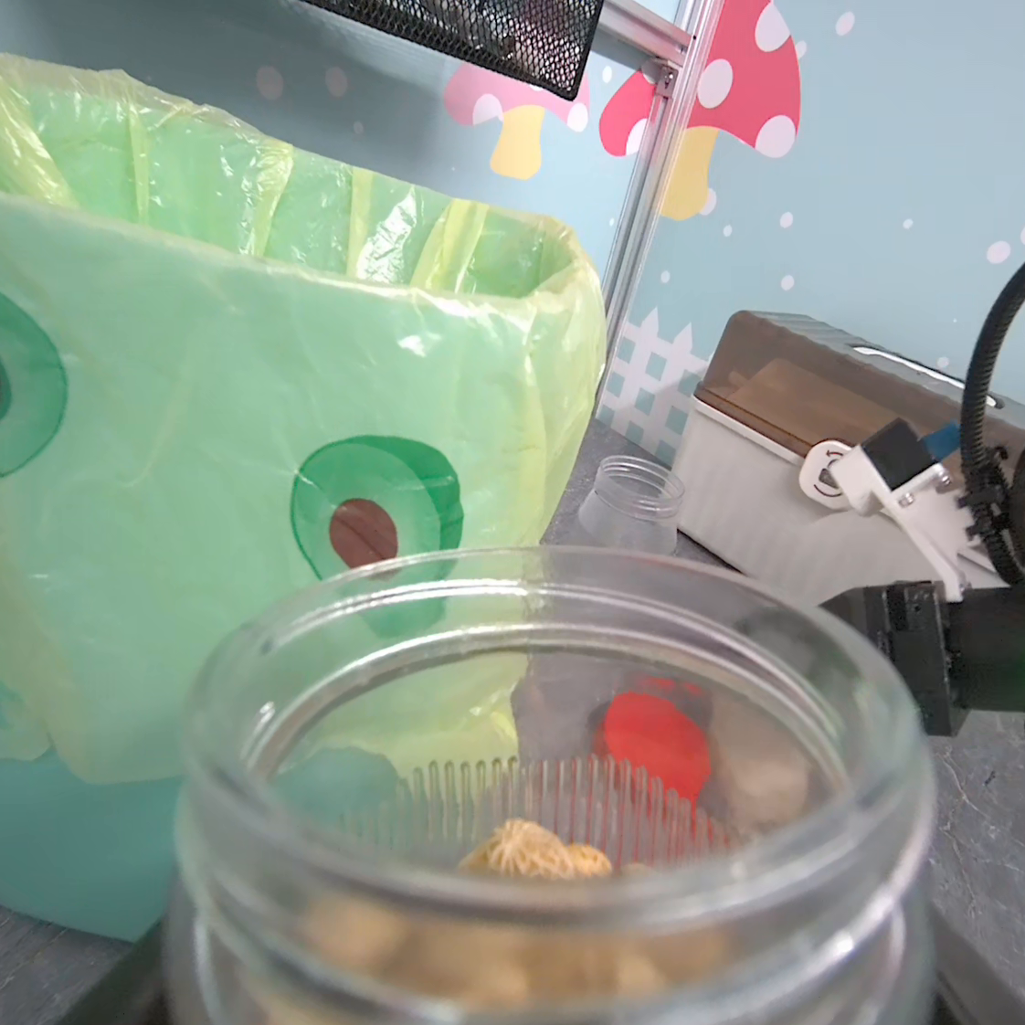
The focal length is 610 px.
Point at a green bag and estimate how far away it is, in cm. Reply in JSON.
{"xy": [84, 367], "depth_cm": 10.9}
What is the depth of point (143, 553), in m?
0.124
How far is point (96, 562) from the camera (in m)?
0.124
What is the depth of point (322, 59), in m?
0.519
